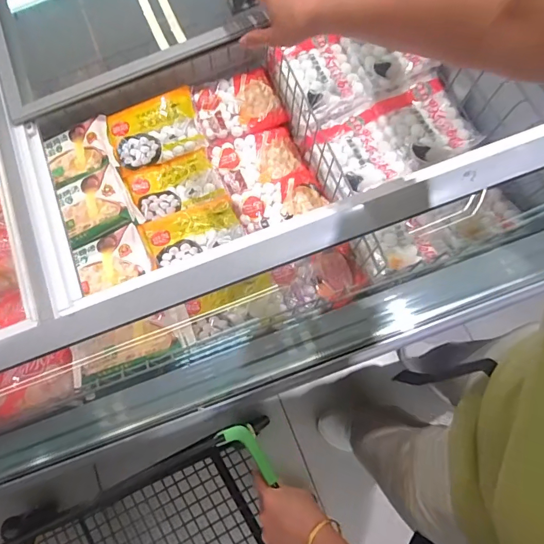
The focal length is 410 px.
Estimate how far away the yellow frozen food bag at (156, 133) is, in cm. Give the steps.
Edges: (111, 146), (195, 114)
Physical span ≈ 21.4 cm
Span in the image = √((195 − 111)² + (146 − 114)²) = 90 px
Depth = focal length × physical span / span in the image = 410 × 21.4 / 90 = 97.5 cm
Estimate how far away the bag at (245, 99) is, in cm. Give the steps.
Edges: (196, 119), (278, 96)
Physical span ≈ 21.0 cm
Span in the image = √((278 − 196)² + (119 − 96)²) = 85 px
Depth = focal length × physical span / span in the image = 410 × 21.0 / 85 = 101.3 cm
